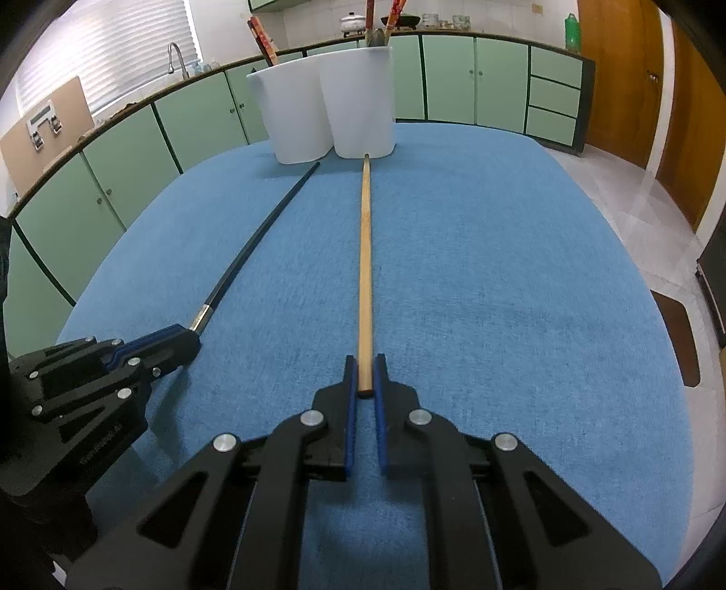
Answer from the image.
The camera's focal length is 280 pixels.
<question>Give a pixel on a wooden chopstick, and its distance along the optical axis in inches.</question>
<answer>column 365, row 254, 6.6 in</answer>
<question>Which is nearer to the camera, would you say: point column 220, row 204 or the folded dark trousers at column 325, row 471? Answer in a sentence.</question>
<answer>This photo doesn't show any folded dark trousers.</answer>
